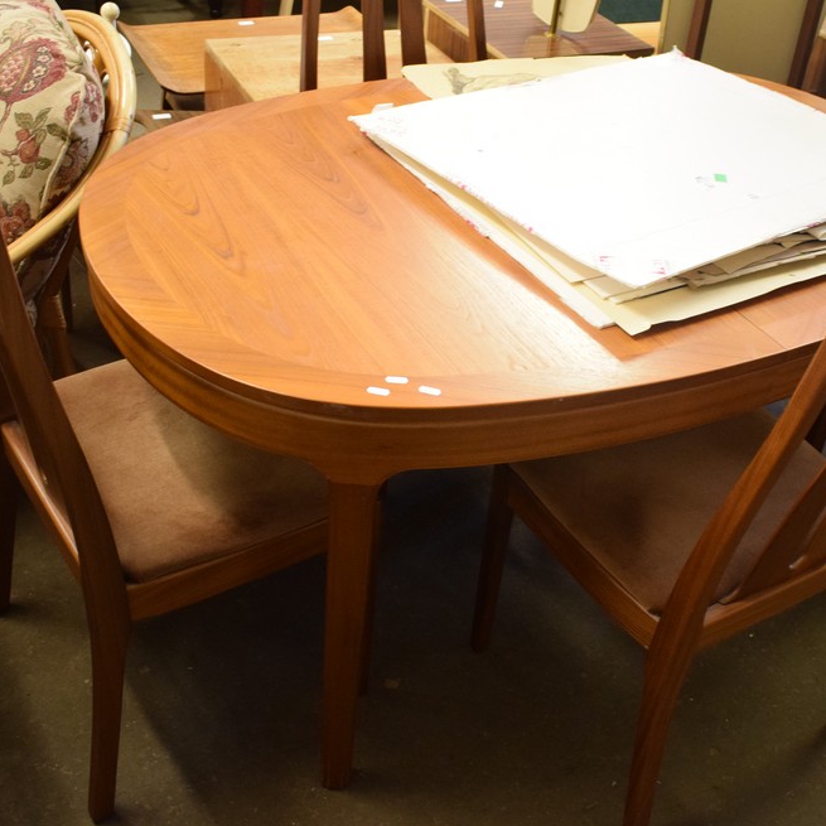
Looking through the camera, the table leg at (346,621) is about 7 ft away.
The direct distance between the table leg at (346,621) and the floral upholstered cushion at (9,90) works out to 4 ft.
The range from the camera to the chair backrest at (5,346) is 6 ft.
